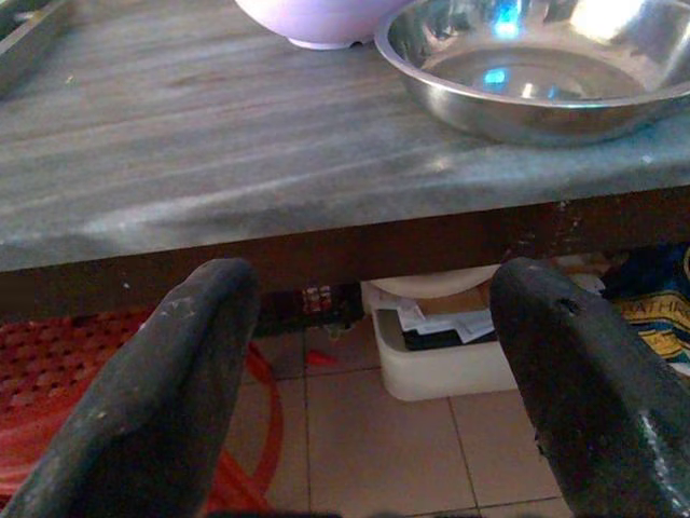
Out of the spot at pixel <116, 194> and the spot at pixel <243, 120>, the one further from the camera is the spot at pixel <243, 120>.
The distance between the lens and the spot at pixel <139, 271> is 18.0 cm.
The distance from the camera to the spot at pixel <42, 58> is 28.7 cm.
